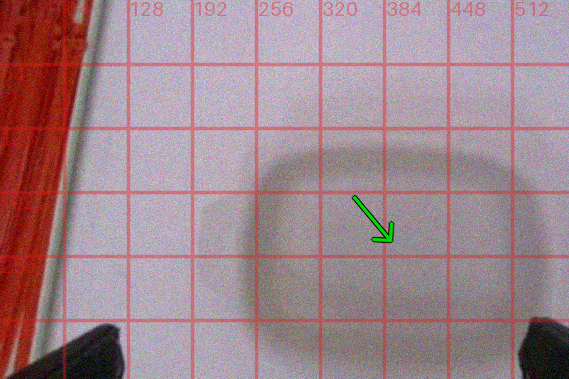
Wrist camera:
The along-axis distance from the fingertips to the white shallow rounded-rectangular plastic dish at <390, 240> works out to 17.8 cm.
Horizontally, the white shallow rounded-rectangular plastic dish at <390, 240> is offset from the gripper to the right.
